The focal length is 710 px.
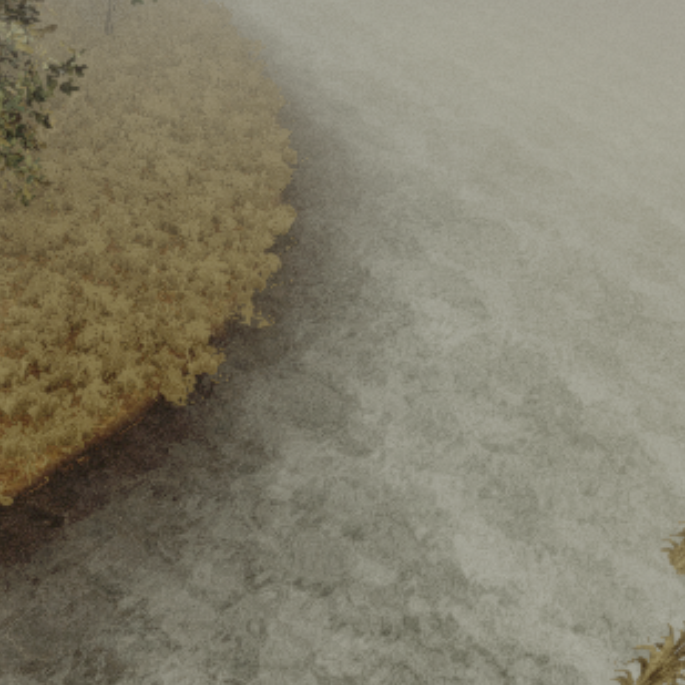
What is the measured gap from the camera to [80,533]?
944 centimetres

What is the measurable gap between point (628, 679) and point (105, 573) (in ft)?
22.0

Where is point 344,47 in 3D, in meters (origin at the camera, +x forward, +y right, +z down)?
(26.04, 0.07, -11.29)

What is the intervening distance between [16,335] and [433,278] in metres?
8.75

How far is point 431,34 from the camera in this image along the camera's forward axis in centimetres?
3036

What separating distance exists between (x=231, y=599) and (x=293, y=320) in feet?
18.4

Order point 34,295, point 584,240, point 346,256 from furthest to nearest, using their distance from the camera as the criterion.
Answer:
1. point 584,240
2. point 346,256
3. point 34,295

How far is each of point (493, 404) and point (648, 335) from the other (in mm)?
5427

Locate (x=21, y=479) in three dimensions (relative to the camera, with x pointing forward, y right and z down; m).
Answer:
(9.70, -4.34, 1.81)

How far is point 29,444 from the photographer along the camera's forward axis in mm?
9851

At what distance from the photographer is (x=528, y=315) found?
1588 cm

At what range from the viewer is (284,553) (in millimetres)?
10073

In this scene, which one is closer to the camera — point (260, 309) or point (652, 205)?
point (260, 309)

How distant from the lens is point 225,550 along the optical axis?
984 cm

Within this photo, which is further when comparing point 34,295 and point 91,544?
point 34,295

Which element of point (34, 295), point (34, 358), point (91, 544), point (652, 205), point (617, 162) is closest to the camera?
point (91, 544)

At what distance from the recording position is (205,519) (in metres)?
10.1

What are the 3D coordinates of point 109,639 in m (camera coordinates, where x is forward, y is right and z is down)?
(8.66, -2.74, 3.44)

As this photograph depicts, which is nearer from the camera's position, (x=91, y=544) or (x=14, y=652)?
(x=14, y=652)

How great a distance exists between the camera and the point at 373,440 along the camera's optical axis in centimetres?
1198

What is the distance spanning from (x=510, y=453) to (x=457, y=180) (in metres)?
9.80

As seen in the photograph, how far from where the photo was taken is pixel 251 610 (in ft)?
30.8

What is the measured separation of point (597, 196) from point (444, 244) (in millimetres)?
7371
